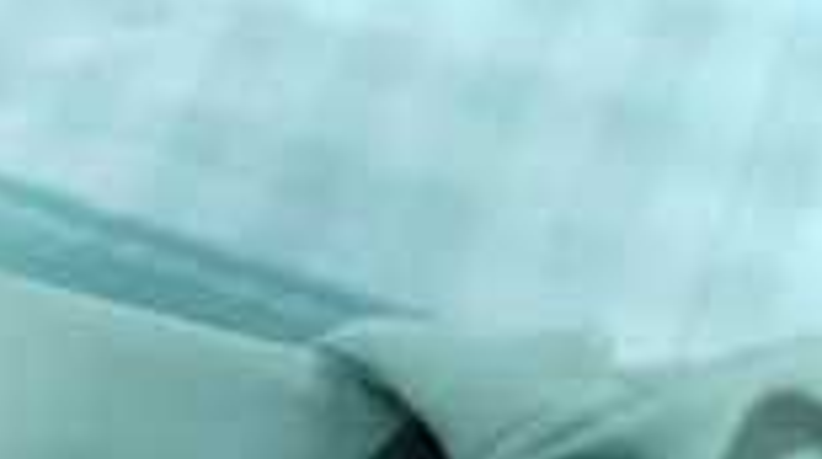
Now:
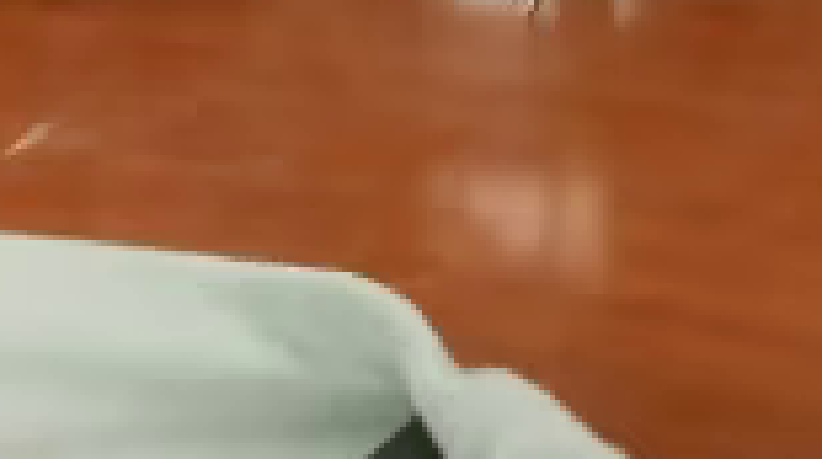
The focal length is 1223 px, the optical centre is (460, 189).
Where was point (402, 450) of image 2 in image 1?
on the gripper
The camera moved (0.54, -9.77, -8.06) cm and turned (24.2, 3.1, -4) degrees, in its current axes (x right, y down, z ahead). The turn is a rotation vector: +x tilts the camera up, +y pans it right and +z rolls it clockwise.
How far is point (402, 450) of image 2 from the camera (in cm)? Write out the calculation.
In image 1: it moves with the camera, so can't triangulate
Estimated depth ≈ 16.6 cm
